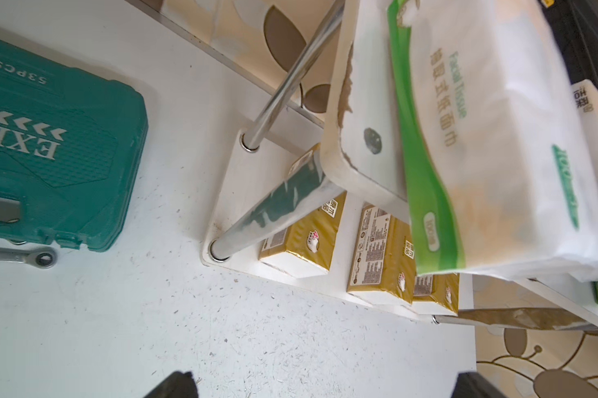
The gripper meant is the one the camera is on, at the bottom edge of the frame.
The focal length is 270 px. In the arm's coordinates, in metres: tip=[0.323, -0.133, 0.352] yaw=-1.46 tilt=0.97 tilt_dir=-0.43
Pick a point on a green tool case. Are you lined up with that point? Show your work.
Green tool case: at (19, 135)
Going straight down, the gripper lands at: (168, 342)
Gap right in the picture ~ -0.168 m
Gap up in the picture ~ 0.189 m
Picture right, in the arm's axes = (cos(yaw), sin(yaw)) = (cos(-1.46), sin(-1.46)) = (0.111, -0.994)
Picture up, in the arm's axes = (-sin(yaw), cos(yaw)) = (0.994, 0.111)
Move = gap right * picture right + gap up * picture up = -0.168 * (0.111, -0.994) + 0.189 * (0.994, 0.111) = (0.169, 0.188) m
Goal = tip + move = (0.323, -0.133) + (0.169, 0.188) = (0.492, 0.055) m
Length of the move = sqrt(0.169**2 + 0.188**2) = 0.253 m
Lined up (within 0.02 m)? 0.253 >= 0.02, so no
